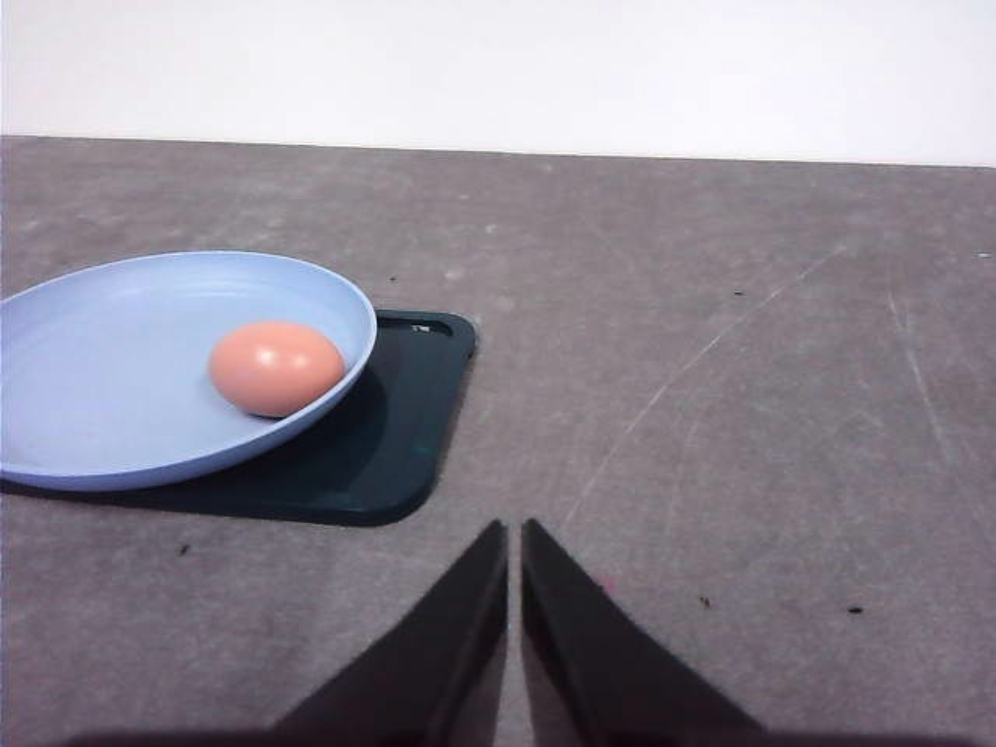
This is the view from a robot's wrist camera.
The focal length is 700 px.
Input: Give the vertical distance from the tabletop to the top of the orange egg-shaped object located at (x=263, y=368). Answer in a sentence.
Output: Its top is 4.8 centimeters up.
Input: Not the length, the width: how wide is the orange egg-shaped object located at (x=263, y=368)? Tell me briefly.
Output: Around 4.9 centimeters, I'd say.
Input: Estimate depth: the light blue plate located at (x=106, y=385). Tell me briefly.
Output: Maybe 34.3 centimeters.
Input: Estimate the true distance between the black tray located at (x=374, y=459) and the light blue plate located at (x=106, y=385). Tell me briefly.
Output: roughly 14.4 centimeters
